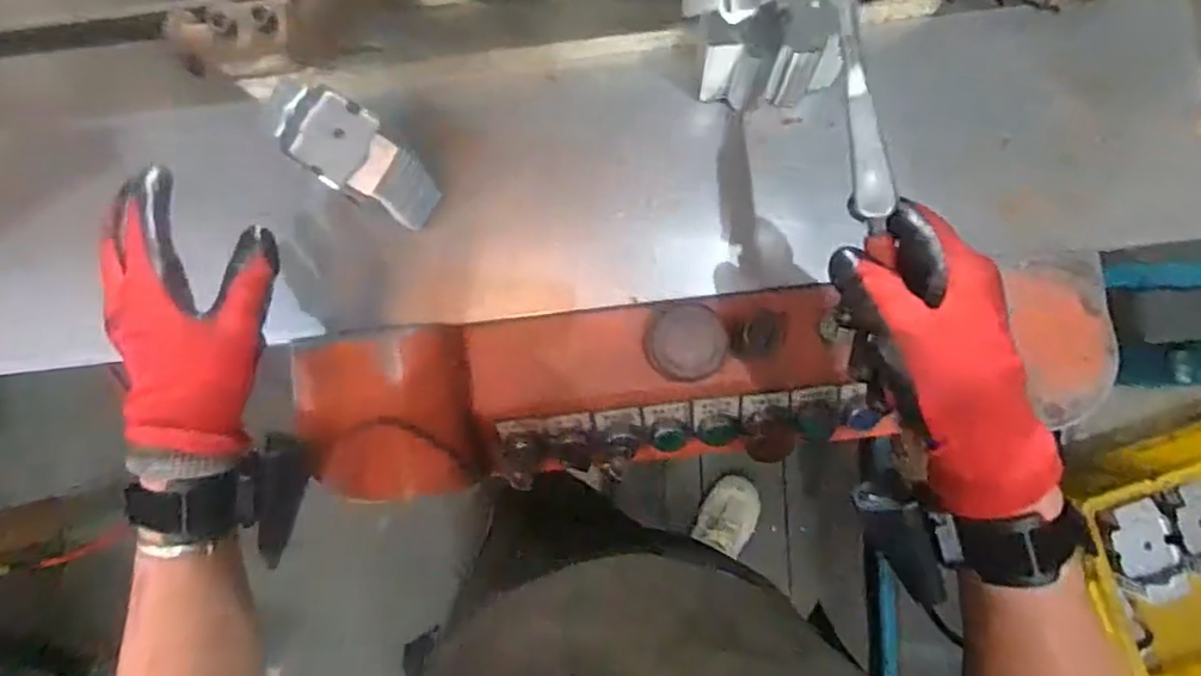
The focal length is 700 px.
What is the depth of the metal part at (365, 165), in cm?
51.0
